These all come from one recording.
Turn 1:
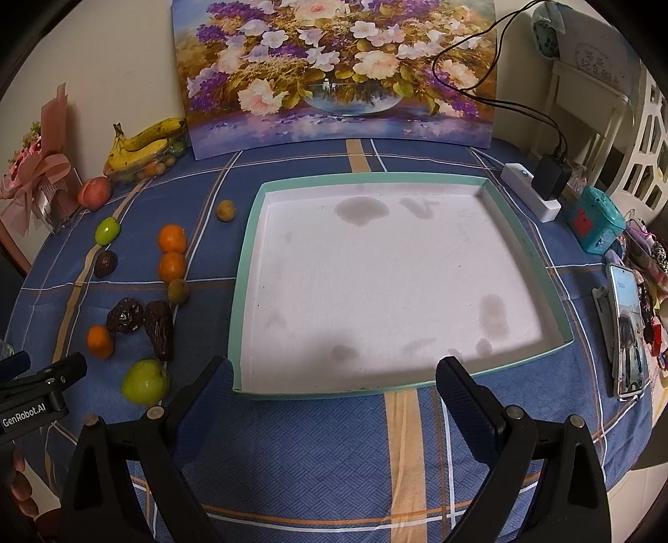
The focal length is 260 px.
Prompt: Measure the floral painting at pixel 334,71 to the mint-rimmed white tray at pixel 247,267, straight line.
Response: Around 36.2 cm.

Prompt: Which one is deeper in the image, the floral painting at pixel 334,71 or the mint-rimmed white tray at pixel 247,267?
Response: I'd go with the floral painting.

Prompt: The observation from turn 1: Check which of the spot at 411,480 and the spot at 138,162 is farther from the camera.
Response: The spot at 138,162 is deeper.

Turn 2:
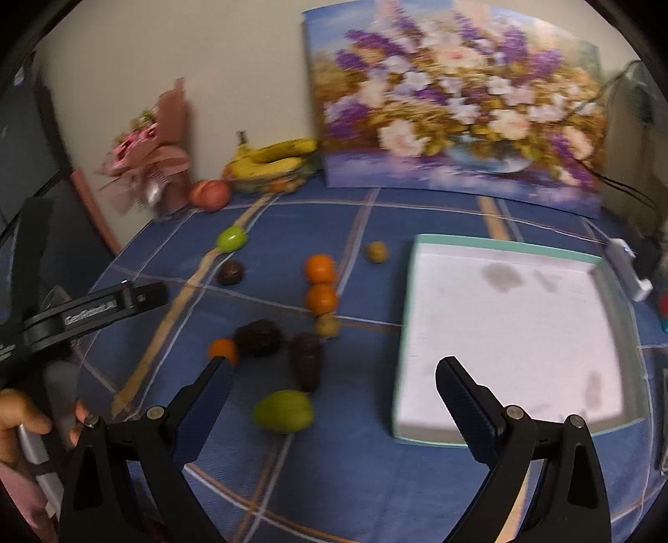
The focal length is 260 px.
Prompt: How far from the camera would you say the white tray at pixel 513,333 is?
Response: Maybe 21.3 cm.

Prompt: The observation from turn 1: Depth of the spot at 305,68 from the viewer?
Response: About 30.7 cm.

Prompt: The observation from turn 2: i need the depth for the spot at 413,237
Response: Maybe 33.7 cm.

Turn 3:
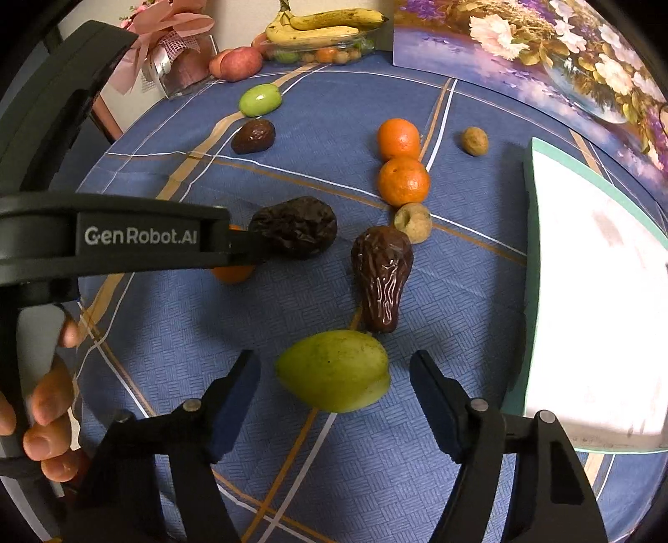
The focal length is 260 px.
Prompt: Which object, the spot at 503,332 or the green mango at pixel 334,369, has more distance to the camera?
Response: The spot at 503,332 is more distant.

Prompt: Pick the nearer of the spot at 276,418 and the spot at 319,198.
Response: The closer one is the spot at 276,418.

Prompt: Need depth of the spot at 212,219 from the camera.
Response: That's 7.0 cm.

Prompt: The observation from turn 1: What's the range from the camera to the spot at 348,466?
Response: Somewhere near 14.9 cm.

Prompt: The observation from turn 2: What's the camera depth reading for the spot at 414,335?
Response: I'd estimate 24.0 cm.

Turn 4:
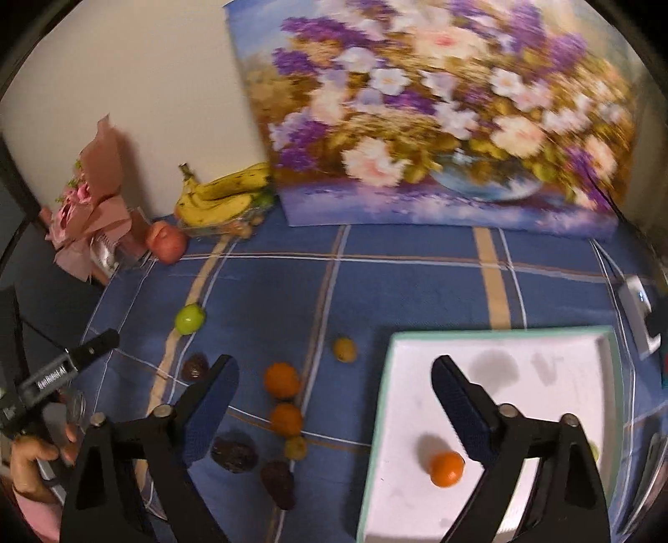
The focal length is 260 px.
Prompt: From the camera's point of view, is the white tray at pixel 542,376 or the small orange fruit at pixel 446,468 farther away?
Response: Looks like the white tray.

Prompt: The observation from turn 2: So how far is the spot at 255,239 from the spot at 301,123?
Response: ~30.7 cm

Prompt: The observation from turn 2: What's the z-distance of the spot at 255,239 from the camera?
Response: Roughly 40.4 cm.

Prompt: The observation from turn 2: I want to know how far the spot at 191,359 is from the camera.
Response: About 26.7 cm.

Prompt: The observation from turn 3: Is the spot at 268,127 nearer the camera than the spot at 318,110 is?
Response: yes

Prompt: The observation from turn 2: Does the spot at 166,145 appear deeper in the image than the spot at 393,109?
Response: yes

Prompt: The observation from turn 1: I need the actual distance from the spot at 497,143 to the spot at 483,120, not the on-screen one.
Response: roughly 11.2 cm

